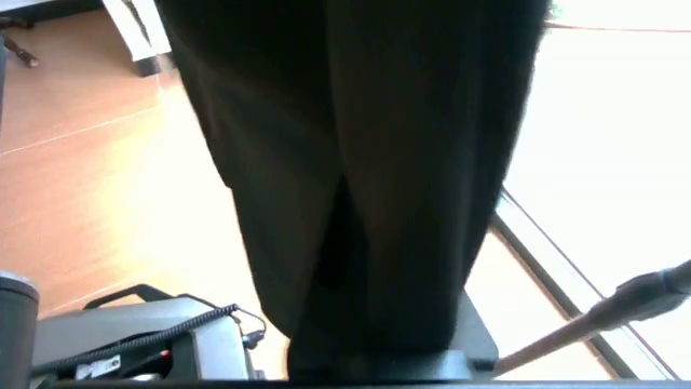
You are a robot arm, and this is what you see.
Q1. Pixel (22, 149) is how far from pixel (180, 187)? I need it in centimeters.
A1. roughly 72.5 centimeters

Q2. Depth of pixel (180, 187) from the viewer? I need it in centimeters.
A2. roughly 130.7 centimeters

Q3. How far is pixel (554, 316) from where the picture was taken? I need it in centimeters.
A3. roughly 102.4 centimeters

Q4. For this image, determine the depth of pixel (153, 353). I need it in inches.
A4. roughly 30.9 inches

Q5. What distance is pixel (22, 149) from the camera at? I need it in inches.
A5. roughly 55.4 inches

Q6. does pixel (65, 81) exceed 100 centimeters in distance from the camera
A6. yes

